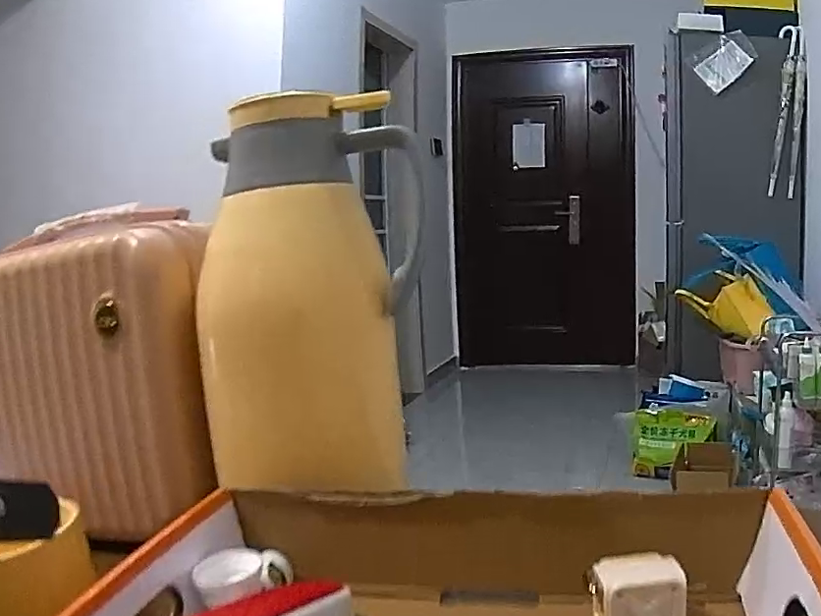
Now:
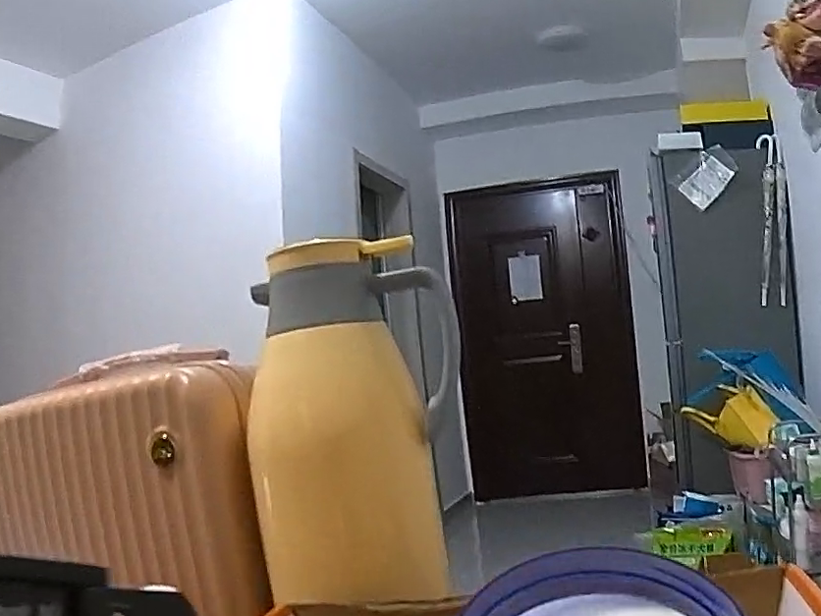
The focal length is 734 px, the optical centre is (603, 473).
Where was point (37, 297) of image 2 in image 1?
[26, 152]
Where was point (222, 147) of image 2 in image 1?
[224, 1]
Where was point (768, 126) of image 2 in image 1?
[793, 17]
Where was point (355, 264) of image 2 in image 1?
[325, 120]
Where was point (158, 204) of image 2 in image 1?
[154, 58]
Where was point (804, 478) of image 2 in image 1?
[794, 376]
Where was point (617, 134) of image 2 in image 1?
[636, 9]
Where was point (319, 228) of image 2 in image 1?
[319, 84]
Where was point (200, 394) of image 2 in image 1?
[150, 258]
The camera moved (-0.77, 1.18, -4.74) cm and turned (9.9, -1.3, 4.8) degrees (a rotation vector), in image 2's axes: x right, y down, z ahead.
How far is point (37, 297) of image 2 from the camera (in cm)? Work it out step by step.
Match in image 1: (26, 152)
Lens distortion: too large to triangulate
Depth by eye ≈ 269.3 cm
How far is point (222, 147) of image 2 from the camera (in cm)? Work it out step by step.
Match in image 1: (224, 1)
Lens distortion: too large to triangulate
Depth by eye ≈ 253.7 cm
